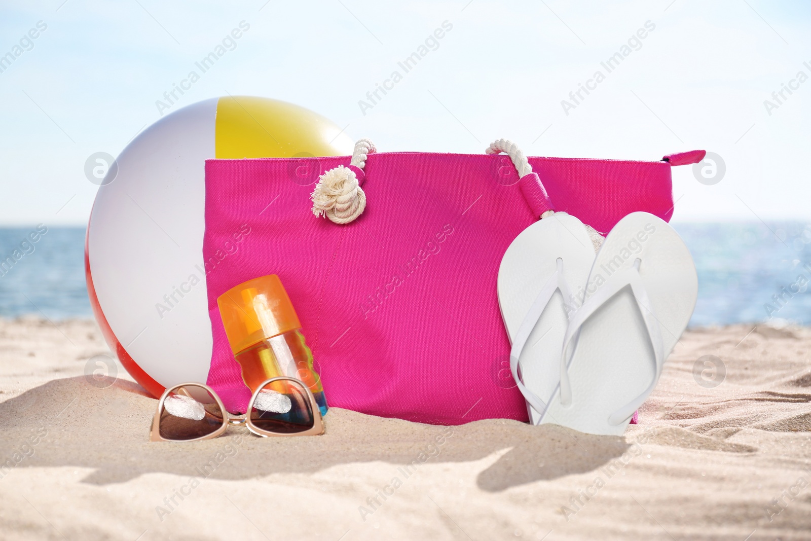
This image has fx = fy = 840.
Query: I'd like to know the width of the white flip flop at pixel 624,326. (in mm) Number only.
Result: 98
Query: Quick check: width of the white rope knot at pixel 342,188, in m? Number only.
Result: 0.052
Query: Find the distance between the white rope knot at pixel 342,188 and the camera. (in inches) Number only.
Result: 32.7
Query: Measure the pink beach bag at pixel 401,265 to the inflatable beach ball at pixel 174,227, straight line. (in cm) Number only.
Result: 26.6
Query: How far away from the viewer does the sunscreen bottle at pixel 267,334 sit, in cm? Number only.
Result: 83.1
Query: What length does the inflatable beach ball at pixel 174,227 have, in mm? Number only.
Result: 319
